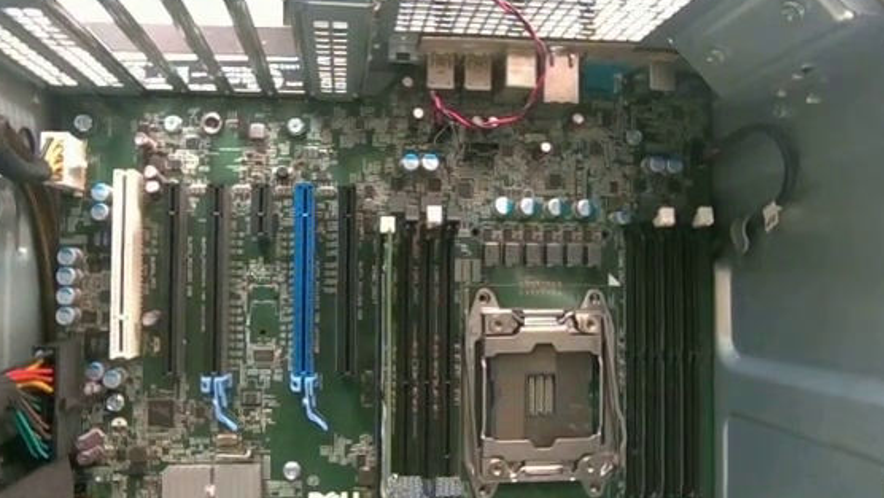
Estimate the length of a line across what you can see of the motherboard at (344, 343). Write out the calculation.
Physical span: about 29.4 cm
Edge pixels: (88, 357), (691, 325)
Span in pixels = sqrt((691 - 88)^2 + (357 - 325)^2) = 604 px
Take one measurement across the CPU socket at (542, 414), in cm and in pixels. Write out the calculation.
Physical span: about 8.3 cm
Edge pixels: (539, 309), (544, 481)
Span in pixels = sqrt((544 - 539)^2 + (481 - 309)^2) = 172 px
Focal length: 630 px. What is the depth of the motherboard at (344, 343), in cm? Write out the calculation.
Depth = focal length * physical span / span in pixels = 630 * 29.4 / 604 = 30.7 cm
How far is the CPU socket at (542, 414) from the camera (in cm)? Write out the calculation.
Depth = focal length * physical span / span in pixels = 630 * 8.3 / 172 = 30.4 cm
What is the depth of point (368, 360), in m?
0.303
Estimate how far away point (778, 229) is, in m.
0.277
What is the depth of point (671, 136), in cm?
32.1
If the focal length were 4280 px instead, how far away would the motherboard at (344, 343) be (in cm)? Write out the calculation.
Depth = focal length * physical span / span in pixels = 4280 * 29.4 / 604 = 208.3 cm
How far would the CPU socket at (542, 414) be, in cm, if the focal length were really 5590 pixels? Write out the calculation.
Depth = focal length * physical span / span in pixels = 5590 * 8.3 / 172 = 269.8 cm
